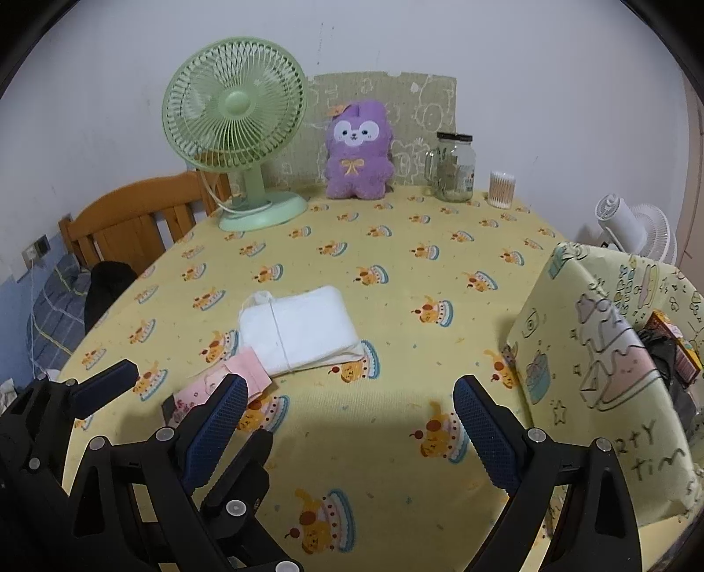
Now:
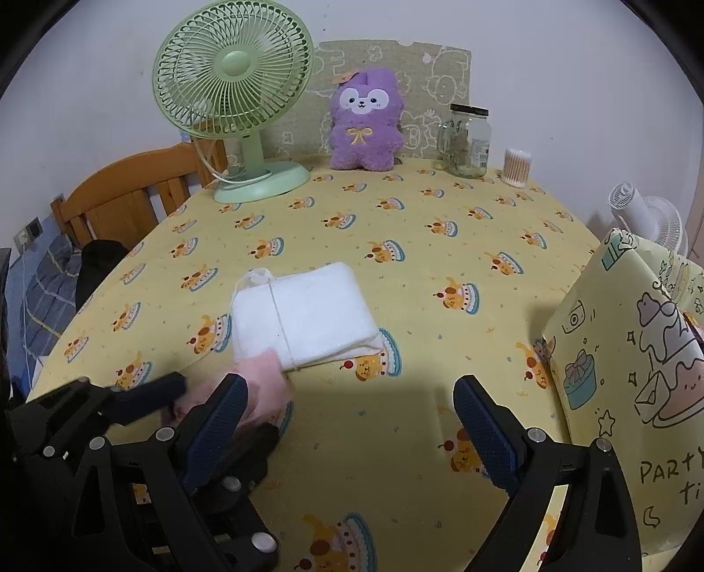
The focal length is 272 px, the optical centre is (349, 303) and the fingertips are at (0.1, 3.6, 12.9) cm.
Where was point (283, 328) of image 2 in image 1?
[281, 339]
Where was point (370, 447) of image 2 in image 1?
[351, 434]
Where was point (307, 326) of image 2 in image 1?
[301, 337]
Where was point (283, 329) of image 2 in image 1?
[281, 339]
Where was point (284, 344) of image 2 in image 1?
[281, 351]
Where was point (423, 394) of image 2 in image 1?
[398, 393]
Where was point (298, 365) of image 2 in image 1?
[293, 368]
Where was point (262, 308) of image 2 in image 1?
[264, 323]
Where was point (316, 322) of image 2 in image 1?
[308, 334]
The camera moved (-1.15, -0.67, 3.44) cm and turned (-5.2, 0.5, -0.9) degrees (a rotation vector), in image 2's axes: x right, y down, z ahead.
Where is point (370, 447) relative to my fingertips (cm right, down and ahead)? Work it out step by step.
In image 1: (351, 434)
Lens distortion: large, but it has little effect on this depth
Corrected for the turn = (351, 434) rotated by (5.2, -0.5, 0.9) degrees = (347, 405)
Parallax in y = 405 − 447 = -42 px
Pixels from centre = 405 − 303 = 102 px
Depth = (focal length × move down − pixels from centre × move ahead) / parallax = (272 × (-0.67) − 102 × 3.44) / (-42) = (-182.24 − 350.88) / (-42) = -533.12 / (-42) = 12.7 cm
Right of the camera ≈ 1.1 cm
Down from the camera ≈ 7.5 cm
From the fingertips = (right, down, depth) − fingertips = (1.1, 7.5, 12.7) − (0.1, 3.6, 12.9) = (1.0, 3.9, -0.2) cm
Between the fingers? no
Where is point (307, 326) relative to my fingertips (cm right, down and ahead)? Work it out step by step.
In image 1: (301, 337)
Lens distortion: too large to triangulate
Estimated depth ≈ 15.6 cm
Right of the camera = (x − centre x) × depth / focal length = (307 − 349) × 15.6 / 272 = -2.4 cm
Down from the camera = (y − centre y) × depth / focal length = (326 − 303) × 15.6 / 272 = 1.3 cm
From the fingertips = (right, down, depth) − fingertips = (-2.4, 1.3, 15.6) − (0.1, 3.6, 12.9) = (-2.5, -2.3, 2.7) cm
Between the fingers? no
